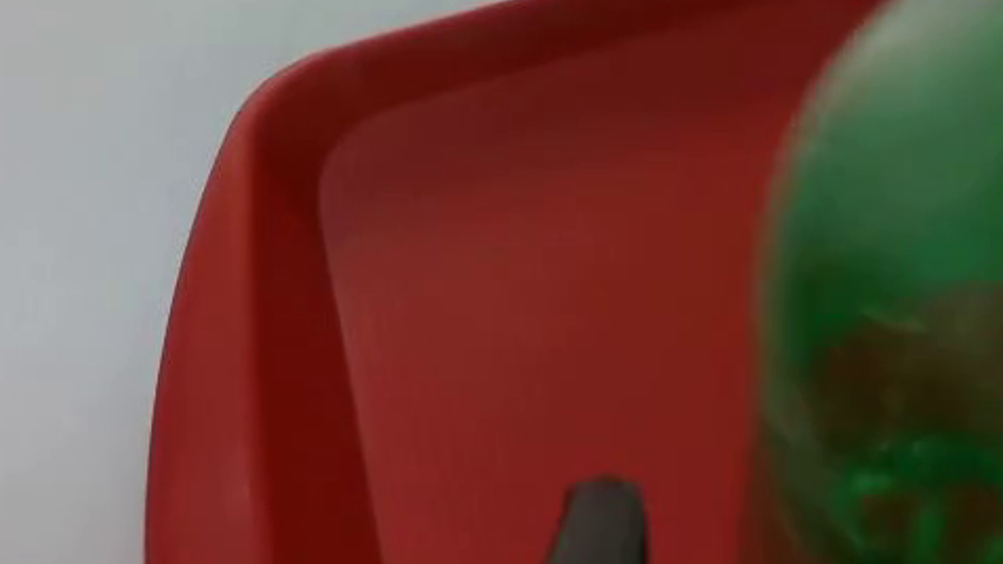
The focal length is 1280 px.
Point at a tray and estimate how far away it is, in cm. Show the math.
Pixel: (461, 299)
Edges: (255, 97), (751, 317)
Apparent size = sqrt((751 - 255)^2 + (317 - 97)^2) = 543 px
True size ≈ 11.5 cm
Depth = focal length * true size / apparent size = 1280 * 11.5 / 543 = 27.1 cm
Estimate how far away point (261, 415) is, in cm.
24.4
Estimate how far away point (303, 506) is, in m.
0.240
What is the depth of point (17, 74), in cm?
30.2
